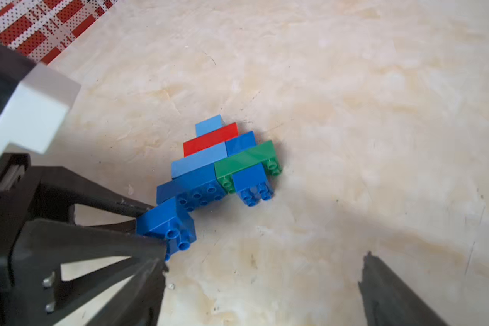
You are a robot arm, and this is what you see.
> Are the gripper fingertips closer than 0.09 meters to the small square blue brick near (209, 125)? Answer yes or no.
No.
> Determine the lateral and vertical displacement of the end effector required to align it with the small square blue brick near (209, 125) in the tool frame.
Left 0.061 meters / down 0.041 meters.
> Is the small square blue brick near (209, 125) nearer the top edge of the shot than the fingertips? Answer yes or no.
Yes.
